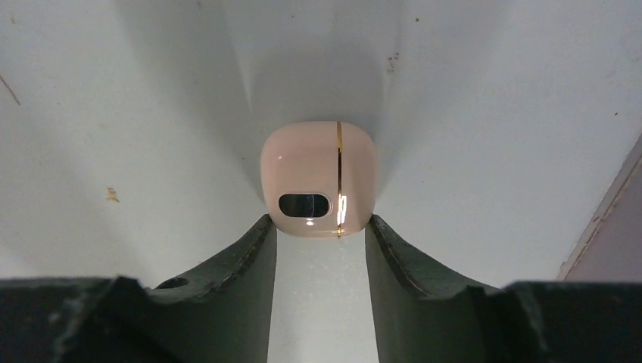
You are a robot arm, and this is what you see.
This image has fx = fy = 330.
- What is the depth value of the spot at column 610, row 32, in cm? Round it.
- 11 centimetres
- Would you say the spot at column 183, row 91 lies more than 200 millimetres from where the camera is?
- nope
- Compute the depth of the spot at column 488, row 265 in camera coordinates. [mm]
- 184 millimetres
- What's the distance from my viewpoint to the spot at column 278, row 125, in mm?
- 128 millimetres
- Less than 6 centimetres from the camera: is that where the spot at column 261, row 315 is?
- nope
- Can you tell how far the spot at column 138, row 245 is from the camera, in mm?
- 168 millimetres
